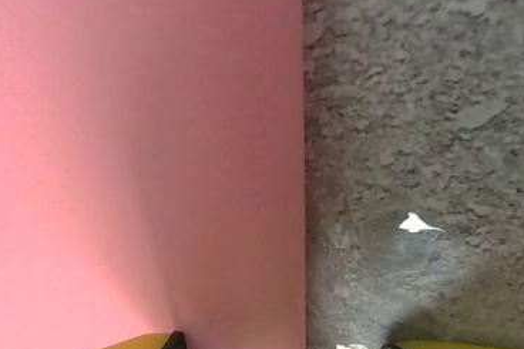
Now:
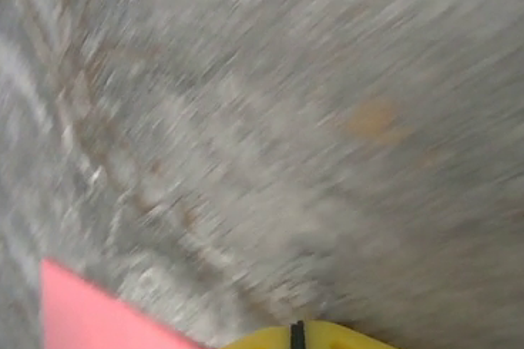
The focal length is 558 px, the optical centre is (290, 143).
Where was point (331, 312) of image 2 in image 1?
moved
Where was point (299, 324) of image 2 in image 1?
on the gripper
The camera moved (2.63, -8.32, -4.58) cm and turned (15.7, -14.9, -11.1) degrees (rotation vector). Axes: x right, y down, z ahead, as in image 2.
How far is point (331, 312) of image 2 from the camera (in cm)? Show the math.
Match in image 1: it moved, so can't triangulate
Depth by eye ≈ 9.3 cm
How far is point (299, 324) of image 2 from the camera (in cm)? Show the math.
Match in image 1: it moves with the camera, so can't triangulate
Depth by eye ≈ 9.0 cm
